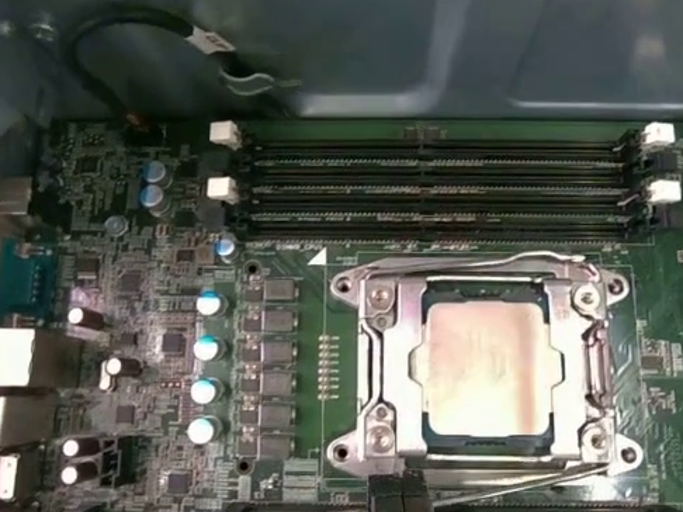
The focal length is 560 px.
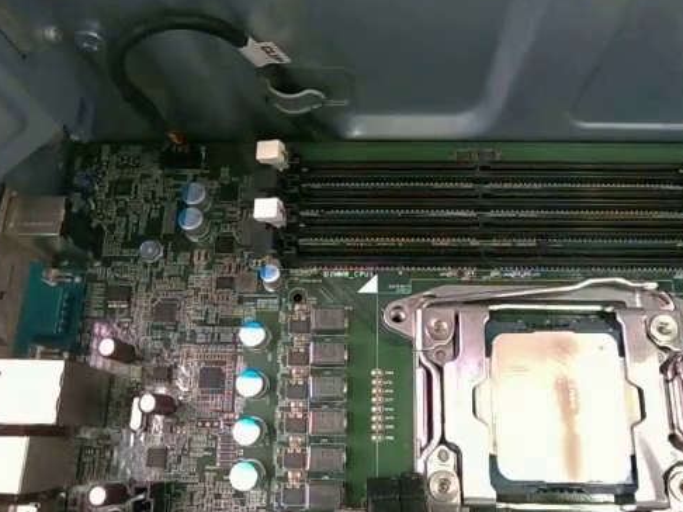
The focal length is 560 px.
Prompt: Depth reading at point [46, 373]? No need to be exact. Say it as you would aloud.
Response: fifteen centimetres

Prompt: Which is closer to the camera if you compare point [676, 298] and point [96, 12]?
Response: point [96, 12]

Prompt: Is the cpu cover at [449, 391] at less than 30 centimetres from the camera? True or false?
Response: true

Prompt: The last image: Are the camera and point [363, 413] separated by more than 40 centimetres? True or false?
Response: false

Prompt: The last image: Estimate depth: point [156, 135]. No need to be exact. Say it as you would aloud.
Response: nineteen centimetres

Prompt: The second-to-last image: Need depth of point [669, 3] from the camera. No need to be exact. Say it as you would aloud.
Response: fifteen centimetres

